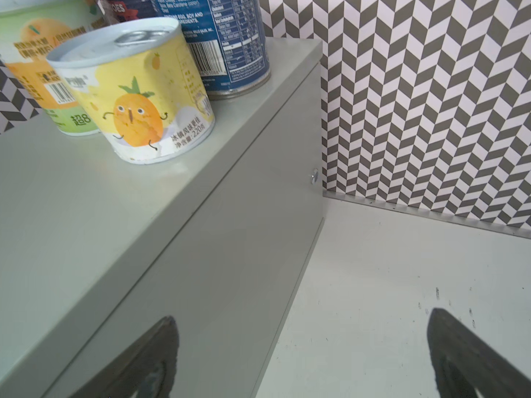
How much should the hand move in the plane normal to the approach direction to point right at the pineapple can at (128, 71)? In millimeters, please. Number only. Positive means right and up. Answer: -88, 84
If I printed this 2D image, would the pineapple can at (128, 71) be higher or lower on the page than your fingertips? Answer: higher
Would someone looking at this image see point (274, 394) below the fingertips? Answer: yes
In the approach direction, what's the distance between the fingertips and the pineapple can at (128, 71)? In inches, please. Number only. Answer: 3.2
